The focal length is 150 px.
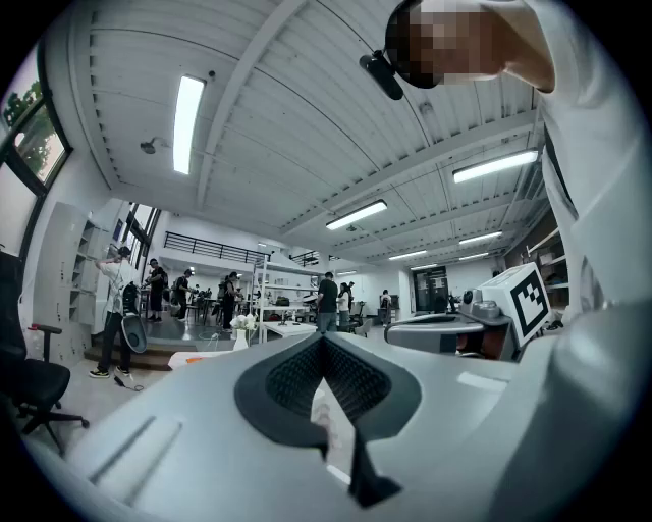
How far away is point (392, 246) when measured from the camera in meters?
4.630

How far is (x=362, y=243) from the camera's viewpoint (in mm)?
4264

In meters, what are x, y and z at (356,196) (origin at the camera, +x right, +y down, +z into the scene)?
(0.556, -0.970, 2.279)

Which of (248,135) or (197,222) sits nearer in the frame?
(248,135)

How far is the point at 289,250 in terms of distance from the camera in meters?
4.784

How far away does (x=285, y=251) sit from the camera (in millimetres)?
4758

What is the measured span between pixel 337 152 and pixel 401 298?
4.277 metres

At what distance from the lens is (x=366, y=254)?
485.2 cm

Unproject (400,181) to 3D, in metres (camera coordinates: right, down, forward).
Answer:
(1.288, -1.220, 2.149)

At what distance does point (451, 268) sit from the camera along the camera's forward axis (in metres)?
3.972

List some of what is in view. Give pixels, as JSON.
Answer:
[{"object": "small white slip", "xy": [329, 413]}]

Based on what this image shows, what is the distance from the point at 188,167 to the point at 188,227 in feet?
13.327

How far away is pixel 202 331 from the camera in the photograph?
2928 mm

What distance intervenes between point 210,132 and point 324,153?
135.2 centimetres

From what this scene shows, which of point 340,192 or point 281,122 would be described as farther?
point 340,192

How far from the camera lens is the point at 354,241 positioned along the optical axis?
445.6cm

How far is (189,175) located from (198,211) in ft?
2.725

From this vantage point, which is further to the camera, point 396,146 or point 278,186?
point 278,186
